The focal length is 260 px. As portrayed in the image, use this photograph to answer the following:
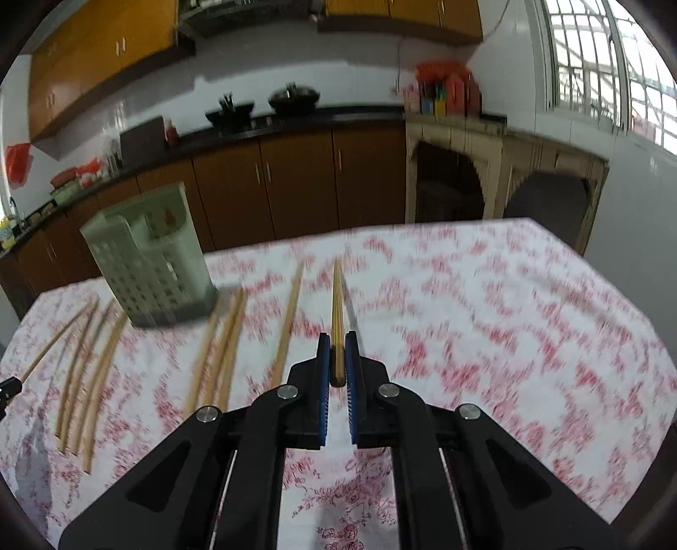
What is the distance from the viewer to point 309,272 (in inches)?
13.46

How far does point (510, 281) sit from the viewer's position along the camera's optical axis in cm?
29.9

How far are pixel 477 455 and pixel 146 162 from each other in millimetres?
1695

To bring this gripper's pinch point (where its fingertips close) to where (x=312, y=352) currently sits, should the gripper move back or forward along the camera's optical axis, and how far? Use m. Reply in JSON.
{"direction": "forward", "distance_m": 0.105}

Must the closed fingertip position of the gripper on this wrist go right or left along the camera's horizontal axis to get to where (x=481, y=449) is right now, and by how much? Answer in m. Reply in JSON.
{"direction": "right", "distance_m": 0.035}

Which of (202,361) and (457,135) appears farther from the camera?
(457,135)

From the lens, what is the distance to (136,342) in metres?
0.240

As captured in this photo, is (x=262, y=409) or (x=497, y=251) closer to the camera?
(x=262, y=409)

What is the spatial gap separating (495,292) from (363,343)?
0.599 ft

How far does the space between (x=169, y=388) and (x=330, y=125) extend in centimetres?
134.5

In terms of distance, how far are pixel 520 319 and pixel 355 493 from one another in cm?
24.7

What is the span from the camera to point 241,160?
1.212 meters

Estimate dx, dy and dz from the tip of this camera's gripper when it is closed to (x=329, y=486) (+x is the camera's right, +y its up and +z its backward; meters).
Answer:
(-0.007, -0.106, -0.004)

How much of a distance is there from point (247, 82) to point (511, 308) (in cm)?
196.6

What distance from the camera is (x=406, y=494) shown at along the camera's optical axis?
4.2cm

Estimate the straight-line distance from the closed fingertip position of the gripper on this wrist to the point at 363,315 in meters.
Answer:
0.144

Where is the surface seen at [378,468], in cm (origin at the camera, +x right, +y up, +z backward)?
(2.8, -13.4, -14.2)

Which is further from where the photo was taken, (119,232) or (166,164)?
(166,164)

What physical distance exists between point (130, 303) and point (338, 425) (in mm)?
272

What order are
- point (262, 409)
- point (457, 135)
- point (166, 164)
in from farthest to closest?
point (166, 164), point (457, 135), point (262, 409)

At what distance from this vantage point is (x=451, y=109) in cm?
140.7

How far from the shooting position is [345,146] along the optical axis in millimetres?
1274

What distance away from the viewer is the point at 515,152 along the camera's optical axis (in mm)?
590

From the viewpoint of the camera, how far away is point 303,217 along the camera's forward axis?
146.8 cm

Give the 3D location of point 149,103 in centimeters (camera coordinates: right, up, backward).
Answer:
(-141.9, 128.9, -124.8)

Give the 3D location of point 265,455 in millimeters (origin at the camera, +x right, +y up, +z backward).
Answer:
(-17, -42, -49)

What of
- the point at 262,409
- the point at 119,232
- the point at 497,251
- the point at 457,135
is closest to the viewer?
the point at 262,409
